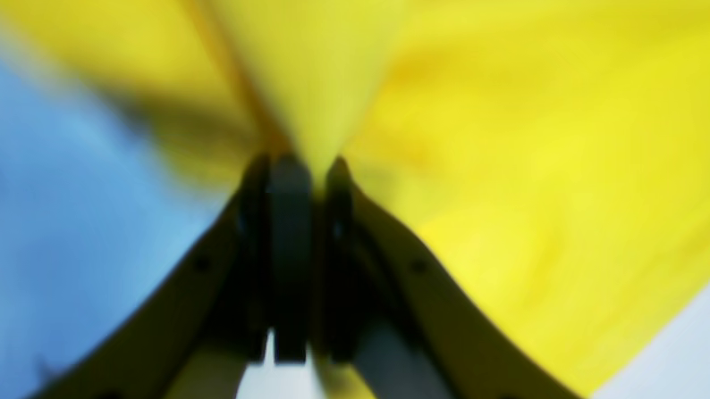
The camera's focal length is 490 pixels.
**The spot at (x=20, y=224) and the spot at (x=678, y=344): which of them is farther from the lens?**
the spot at (x=678, y=344)

**Of the two, the spot at (x=462, y=353) and the spot at (x=20, y=291), which is closest to the camera?**
the spot at (x=462, y=353)

**How long would a straight line from the spot at (x=20, y=291) to the spot at (x=462, y=353) be? Report lengths in inches.**
7.5 inches

**Quick one: the spot at (x=47, y=347) or the spot at (x=681, y=347), which is farther out from the camera?**
the spot at (x=681, y=347)

